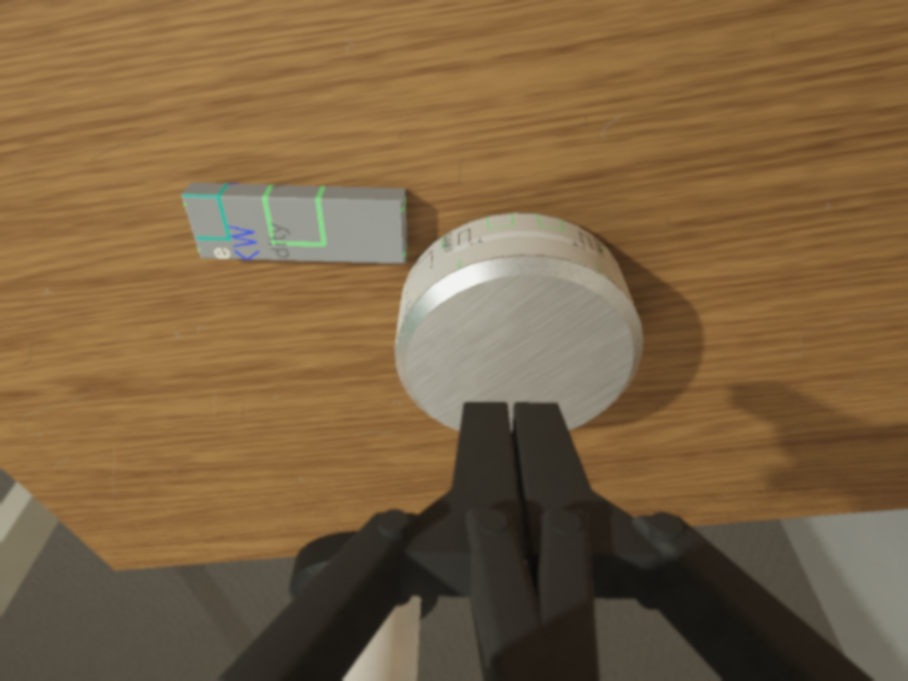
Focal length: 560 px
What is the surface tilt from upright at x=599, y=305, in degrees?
approximately 89°
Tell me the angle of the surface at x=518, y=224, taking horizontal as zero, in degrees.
approximately 90°
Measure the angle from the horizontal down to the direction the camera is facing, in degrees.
approximately 49°
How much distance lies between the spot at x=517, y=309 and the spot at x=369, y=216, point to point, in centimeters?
approximately 6 cm
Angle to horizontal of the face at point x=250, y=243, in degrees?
approximately 0°
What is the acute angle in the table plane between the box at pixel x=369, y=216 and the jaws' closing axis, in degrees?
approximately 2°
